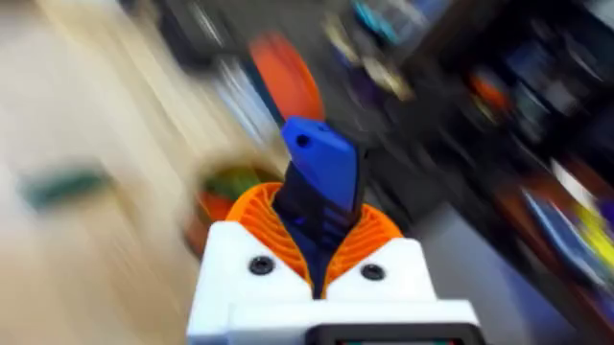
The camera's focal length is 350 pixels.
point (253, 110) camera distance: 68.1 cm
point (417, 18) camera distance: 303.9 cm
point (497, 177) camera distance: 215.0 cm
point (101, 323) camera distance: 35.5 cm
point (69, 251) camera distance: 38.2 cm
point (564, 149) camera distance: 267.9 cm
